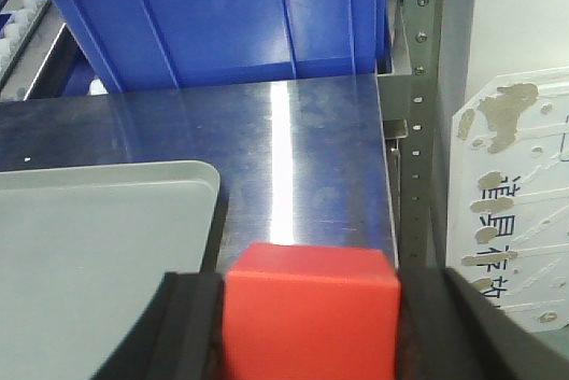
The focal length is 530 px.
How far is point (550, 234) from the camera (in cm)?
101.9
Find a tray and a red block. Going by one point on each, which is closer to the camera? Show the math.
Tray: at (71, 266), depth ~ 41.1 cm
Red block: at (310, 352), depth ~ 10.1 cm
Compare the depths: 10.1 < 41.1
Answer: red block
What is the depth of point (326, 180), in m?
0.451
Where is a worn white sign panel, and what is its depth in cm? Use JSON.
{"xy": [544, 212], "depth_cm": 98.2}
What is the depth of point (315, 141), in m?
0.494
